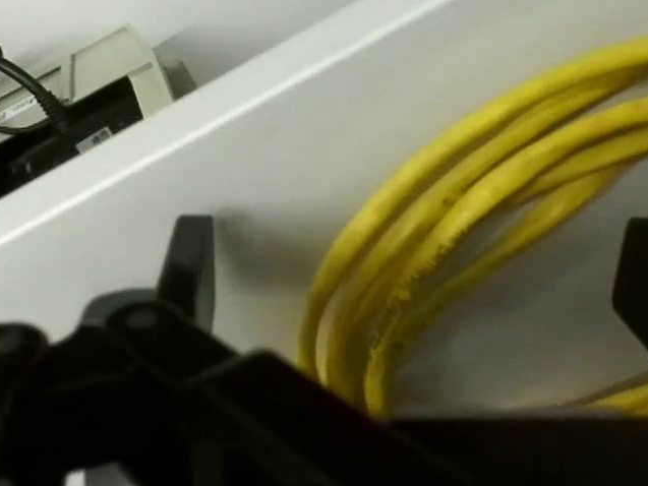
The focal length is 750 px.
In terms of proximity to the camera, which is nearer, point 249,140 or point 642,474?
point 642,474

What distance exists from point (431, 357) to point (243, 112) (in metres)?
0.10

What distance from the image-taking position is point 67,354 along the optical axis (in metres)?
0.11

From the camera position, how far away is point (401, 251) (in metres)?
0.17

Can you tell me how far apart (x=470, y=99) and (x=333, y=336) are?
0.211ft

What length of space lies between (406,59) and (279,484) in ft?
0.32

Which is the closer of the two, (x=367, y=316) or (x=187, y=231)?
(x=187, y=231)

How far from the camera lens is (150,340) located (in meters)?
0.11

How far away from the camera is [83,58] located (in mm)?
427

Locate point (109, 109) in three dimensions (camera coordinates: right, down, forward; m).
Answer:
(-0.117, -0.073, 0.398)

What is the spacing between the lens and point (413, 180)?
6.42 inches

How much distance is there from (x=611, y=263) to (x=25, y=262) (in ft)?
0.49

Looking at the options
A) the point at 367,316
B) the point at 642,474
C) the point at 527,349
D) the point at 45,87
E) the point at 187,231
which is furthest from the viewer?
the point at 45,87

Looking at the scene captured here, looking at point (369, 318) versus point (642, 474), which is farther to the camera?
point (369, 318)

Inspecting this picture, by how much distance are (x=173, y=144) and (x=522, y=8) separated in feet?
0.25

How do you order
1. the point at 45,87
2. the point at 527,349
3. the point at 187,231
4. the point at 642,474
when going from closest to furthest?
the point at 642,474 → the point at 187,231 → the point at 527,349 → the point at 45,87

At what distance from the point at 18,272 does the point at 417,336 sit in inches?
3.85

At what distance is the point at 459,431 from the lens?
0.10 metres

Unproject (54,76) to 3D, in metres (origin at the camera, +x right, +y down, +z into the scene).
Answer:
(-0.159, -0.098, 0.427)

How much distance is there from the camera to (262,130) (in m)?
0.15

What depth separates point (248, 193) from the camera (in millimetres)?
164

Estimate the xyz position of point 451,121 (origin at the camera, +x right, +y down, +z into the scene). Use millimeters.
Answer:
(28, -27, 165)

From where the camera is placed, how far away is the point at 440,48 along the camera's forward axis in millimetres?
153
